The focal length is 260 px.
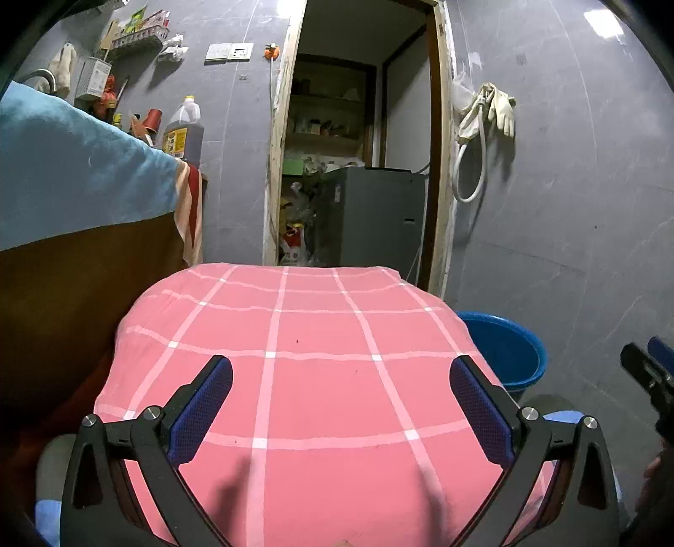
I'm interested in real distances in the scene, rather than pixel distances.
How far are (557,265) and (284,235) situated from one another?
62.51 inches

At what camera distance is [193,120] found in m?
0.539

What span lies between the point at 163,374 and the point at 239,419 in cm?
8.8

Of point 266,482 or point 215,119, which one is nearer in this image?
point 266,482

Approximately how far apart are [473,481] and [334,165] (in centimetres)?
220.3

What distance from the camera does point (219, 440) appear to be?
13.6 centimetres

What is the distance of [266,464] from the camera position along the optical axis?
0.412 feet

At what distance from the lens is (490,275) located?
0.915 meters

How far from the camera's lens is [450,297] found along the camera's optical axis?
111.9cm

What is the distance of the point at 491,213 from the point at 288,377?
1020 mm

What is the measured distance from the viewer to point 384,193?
128.3 cm

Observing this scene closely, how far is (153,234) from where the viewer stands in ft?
1.220

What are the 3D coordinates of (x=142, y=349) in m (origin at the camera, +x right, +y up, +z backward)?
(-0.192, -0.065, -0.194)

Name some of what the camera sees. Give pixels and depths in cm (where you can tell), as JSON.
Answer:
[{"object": "blue towel", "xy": [76, 169]}, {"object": "open doorway", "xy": [358, 147], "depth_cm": 202.6}, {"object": "grey cabinet", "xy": [375, 213], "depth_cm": 130.2}, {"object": "hose", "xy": [483, 150], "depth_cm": 79.5}, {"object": "bucket", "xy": [506, 348], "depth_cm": 50.3}, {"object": "pink checked cloth", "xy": [316, 337], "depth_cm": 27.3}]

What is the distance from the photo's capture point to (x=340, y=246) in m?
1.313

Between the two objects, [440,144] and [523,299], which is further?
[440,144]

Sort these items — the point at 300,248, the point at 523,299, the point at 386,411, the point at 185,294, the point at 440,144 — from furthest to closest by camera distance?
1. the point at 300,248
2. the point at 440,144
3. the point at 523,299
4. the point at 185,294
5. the point at 386,411

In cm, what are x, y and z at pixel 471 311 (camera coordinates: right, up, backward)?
(58.5, -12.2, -103.1)
